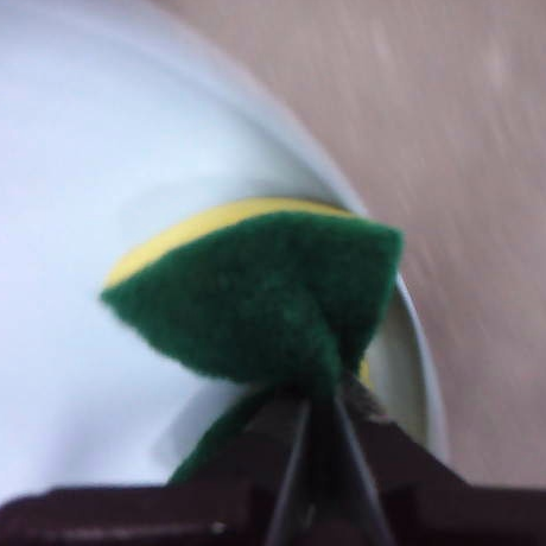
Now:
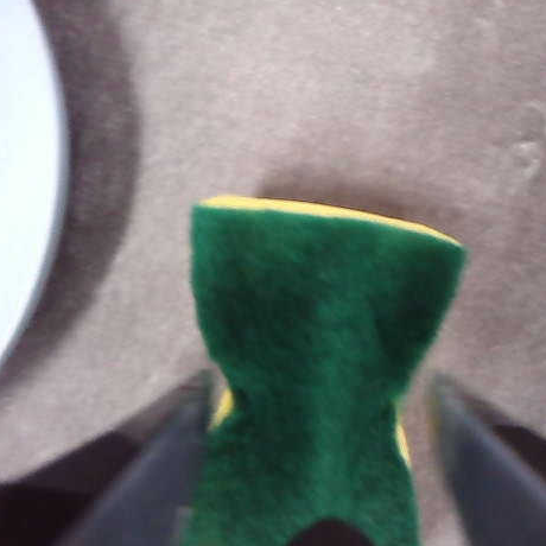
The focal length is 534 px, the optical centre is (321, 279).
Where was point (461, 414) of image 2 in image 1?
on the gripper
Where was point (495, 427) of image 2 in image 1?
on the gripper
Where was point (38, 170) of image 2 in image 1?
[131, 216]
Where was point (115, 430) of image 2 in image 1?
on the gripper
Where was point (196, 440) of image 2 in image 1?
on the gripper
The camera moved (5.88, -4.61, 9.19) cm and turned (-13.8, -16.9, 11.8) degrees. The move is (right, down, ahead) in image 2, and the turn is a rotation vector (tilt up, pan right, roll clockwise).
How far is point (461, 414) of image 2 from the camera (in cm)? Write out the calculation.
Match in image 1: it moves with the camera, so can't triangulate
Depth ≈ 10.8 cm
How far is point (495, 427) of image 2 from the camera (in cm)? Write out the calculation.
Match in image 1: it moves with the camera, so can't triangulate
Depth ≈ 10.1 cm
